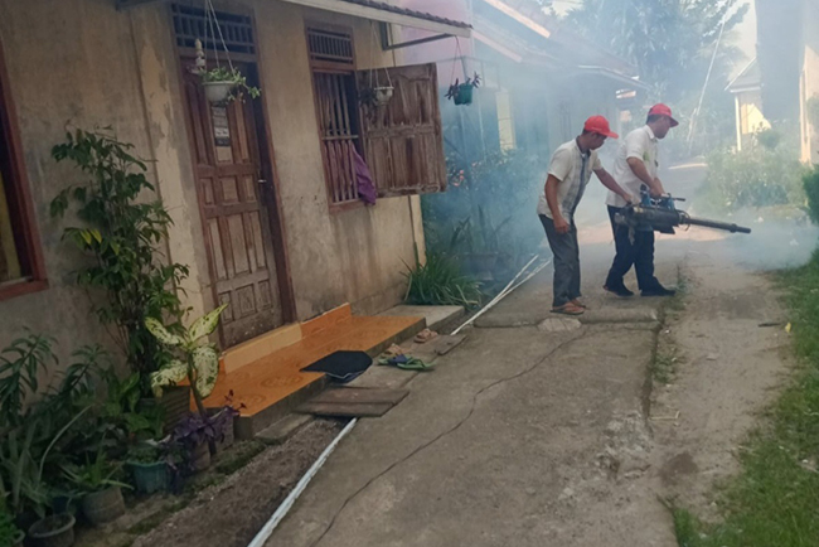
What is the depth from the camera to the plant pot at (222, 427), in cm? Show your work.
Edges: (222, 408), (225, 449)
Physical size across the view ≈ 25.6 cm
Apparent size = √((225 - 222)² + (449 - 408)²) = 41 px
Focal length ≈ 760 px
Distance = focal length · physical size / apparent size = 760 · 25.6 / 41 = 474.5 cm
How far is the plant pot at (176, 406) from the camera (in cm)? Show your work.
Edges: (171, 386), (171, 431)
Physical size across the view ≈ 28.4 cm
Apparent size = 431 - 386 = 45 px
Distance = focal length · physical size / apparent size = 760 · 28.4 / 45 = 479.6 cm
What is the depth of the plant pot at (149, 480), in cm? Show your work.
Edges: (132, 478), (170, 478)
Physical size across the view ≈ 21.2 cm
Apparent size = 170 - 132 = 38 px
Distance = focal length · physical size / apparent size = 760 · 21.2 / 38 = 424.0 cm
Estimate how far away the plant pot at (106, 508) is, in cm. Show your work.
Edges: (83, 513), (124, 498)
Physical size across the view ≈ 22.4 cm
Apparent size = √((124 - 83)² + (513 - 498)²) = 44 px
Distance = focal length · physical size / apparent size = 760 · 22.4 / 44 = 386.9 cm
